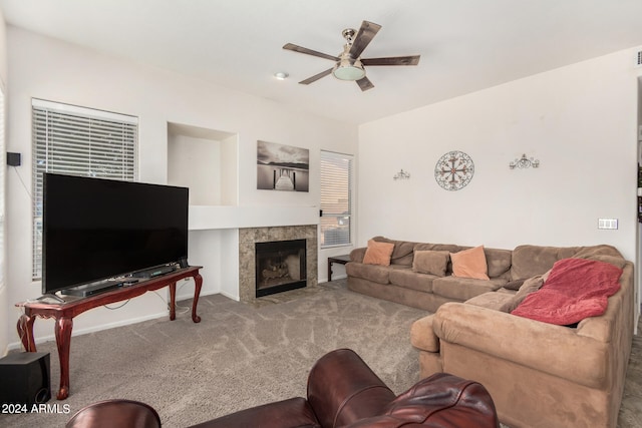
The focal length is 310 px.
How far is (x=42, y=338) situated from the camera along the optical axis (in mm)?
3104

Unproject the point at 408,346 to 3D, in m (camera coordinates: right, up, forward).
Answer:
(0.83, -1.25, 2.97)

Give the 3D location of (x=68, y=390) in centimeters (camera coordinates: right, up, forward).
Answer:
(-180, -126, 224)

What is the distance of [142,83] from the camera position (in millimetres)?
3664

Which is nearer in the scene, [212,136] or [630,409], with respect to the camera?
[630,409]

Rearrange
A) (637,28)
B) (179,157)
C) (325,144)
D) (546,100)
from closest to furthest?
(637,28) < (546,100) < (179,157) < (325,144)

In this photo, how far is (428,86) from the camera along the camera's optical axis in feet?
13.9

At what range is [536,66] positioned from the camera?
12.0 ft

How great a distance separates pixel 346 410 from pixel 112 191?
8.80ft

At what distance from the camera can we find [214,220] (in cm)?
420

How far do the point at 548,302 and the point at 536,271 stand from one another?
6.48 feet

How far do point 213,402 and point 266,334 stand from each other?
117cm

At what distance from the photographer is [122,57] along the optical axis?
11.5 ft

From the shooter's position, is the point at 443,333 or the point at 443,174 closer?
the point at 443,333

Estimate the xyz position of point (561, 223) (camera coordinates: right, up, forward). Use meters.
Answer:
(2.86, -0.11, 3.75)

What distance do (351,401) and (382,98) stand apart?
4366 mm

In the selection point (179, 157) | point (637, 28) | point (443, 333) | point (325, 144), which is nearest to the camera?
point (443, 333)

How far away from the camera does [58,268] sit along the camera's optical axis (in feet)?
7.53

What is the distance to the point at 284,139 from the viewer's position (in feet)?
16.5

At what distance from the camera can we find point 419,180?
5168mm

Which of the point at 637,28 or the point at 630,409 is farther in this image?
the point at 637,28

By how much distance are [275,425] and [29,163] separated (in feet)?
11.1

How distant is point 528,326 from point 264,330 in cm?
250
